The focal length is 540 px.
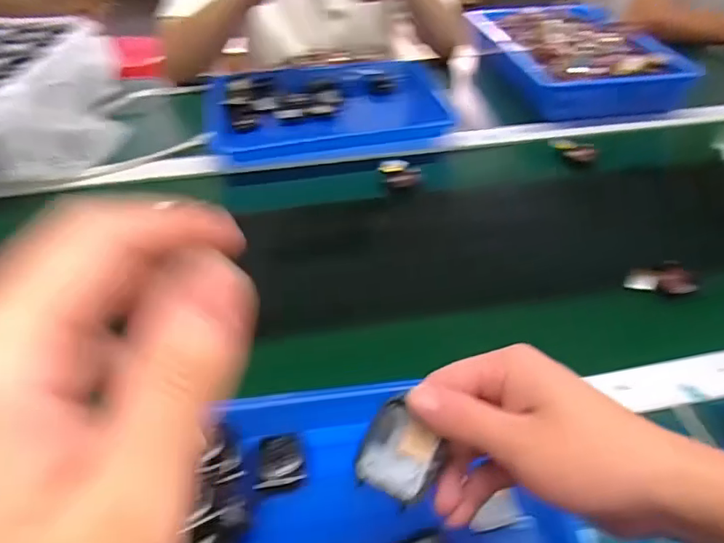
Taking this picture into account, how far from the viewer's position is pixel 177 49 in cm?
81.1

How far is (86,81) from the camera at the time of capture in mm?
753

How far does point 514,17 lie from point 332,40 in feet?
1.055

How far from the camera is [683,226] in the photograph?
4.086ft

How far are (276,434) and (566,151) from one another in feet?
1.742

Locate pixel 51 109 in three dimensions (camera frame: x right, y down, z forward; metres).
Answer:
(-0.385, -0.201, 0.698)

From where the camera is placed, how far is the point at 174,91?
33.73 inches

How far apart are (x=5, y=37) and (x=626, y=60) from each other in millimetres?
880

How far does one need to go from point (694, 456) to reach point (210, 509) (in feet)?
0.874

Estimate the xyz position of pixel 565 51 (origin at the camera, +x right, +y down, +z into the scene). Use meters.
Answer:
(0.316, -0.342, 0.828)

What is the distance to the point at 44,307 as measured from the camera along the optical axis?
12.1cm

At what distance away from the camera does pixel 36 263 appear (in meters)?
0.123

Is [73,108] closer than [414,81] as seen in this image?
Yes

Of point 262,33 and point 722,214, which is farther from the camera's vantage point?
point 722,214

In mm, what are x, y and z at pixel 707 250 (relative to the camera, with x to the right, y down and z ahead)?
(801, -48, 1214)

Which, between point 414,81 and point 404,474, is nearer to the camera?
point 404,474

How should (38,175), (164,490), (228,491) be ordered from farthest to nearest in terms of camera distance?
(38,175), (228,491), (164,490)

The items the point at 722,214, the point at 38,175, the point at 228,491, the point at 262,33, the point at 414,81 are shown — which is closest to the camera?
the point at 228,491

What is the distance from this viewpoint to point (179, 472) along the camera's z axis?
0.121 m

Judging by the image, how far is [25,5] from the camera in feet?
5.398

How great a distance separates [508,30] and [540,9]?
0.250 ft

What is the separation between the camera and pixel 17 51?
74.9 centimetres

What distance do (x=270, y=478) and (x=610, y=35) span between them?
86.5 centimetres
